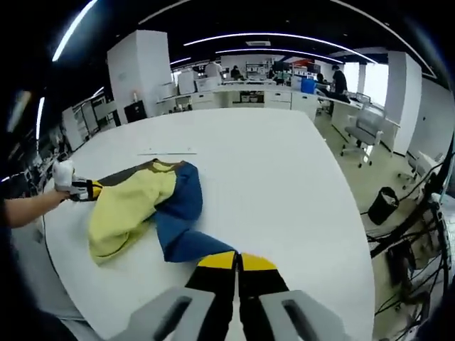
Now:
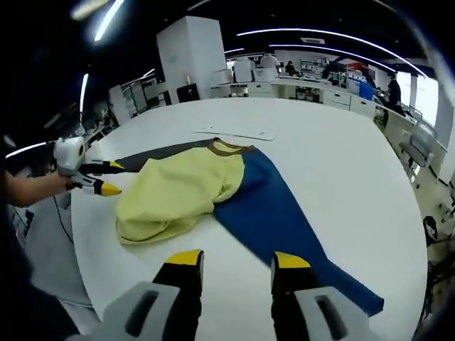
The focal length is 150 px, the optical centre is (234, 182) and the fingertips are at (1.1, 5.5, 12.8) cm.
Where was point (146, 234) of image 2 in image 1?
[114, 246]
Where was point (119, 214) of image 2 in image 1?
[93, 235]
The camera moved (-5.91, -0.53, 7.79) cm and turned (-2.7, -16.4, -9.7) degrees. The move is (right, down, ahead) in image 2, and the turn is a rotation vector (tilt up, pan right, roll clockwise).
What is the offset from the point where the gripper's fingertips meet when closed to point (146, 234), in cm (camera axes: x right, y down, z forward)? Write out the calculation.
In image 1: (114, 246)
Lens distortion: too large to triangulate
Depth by eye ~ 19.6 cm
Right of the camera ~ -13.8 cm
Down from the camera ~ 8.0 cm
Offset = (right, down, depth) - fingertips = (-13.8, 8.0, 19.6) - (1.1, 5.5, 12.8) = (-14.9, 2.5, 6.8) cm
Is that point where the fingertips would close? no
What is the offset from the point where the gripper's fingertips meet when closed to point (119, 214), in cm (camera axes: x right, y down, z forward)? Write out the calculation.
In image 1: (93, 235)
Lens distortion: too large to triangulate
Depth by eye ~ 18.6 cm
Right of the camera ~ -18.5 cm
Down from the camera ~ 5.0 cm
Offset = (right, down, depth) - fingertips = (-18.5, 5.0, 18.6) - (1.1, 5.5, 12.8) = (-19.6, -0.5, 5.8) cm
Is that point where the fingertips would close? no
